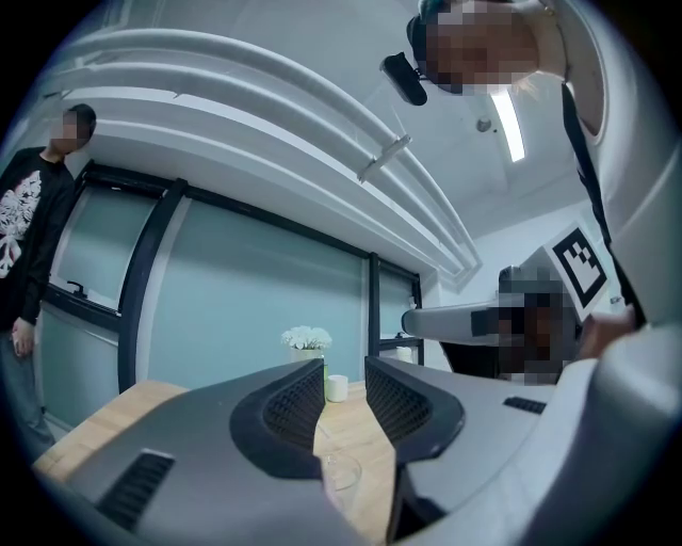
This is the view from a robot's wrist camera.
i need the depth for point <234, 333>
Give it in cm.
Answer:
78.5 centimetres
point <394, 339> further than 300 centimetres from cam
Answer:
No
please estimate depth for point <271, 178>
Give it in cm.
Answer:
79.0 centimetres
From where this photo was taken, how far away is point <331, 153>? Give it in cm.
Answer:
80.4 centimetres
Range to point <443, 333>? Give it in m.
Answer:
0.106 metres
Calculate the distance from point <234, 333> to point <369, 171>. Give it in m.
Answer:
1.269 metres
